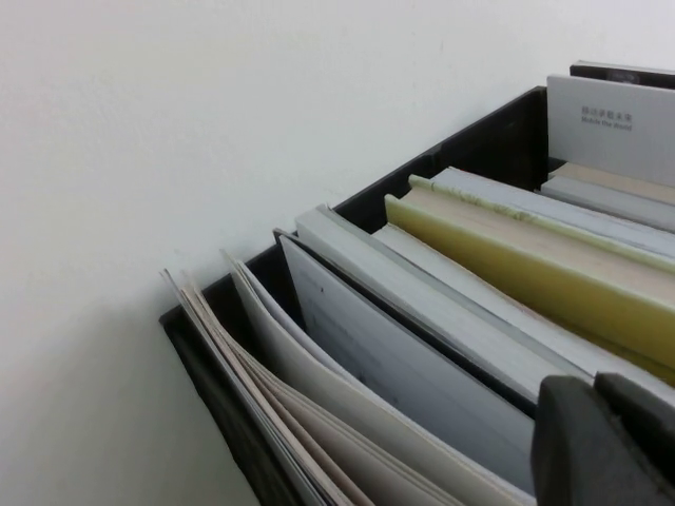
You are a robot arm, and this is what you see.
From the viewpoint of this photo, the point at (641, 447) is 9cm away.
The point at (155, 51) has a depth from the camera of 21cm.
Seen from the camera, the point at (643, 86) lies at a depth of 28cm.
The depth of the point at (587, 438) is 9cm.
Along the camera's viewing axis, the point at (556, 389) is 11cm out.
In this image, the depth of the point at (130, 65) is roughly 20cm.
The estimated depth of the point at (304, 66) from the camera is 25cm.
